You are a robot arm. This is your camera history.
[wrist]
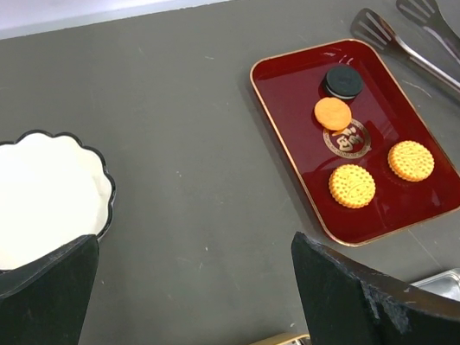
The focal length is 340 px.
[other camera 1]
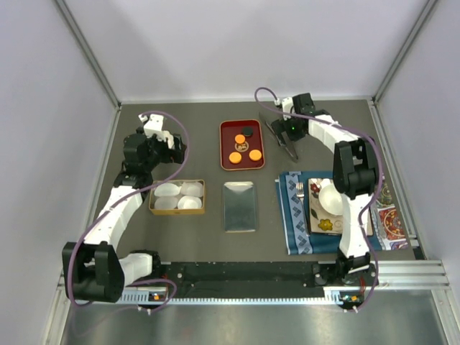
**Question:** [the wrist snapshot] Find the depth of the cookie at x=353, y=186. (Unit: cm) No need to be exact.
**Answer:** approx. 35 centimeters

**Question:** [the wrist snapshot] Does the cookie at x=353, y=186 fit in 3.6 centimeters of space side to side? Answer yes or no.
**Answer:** no

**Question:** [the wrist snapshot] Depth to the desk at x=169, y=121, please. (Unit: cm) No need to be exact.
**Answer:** approx. 39 centimeters

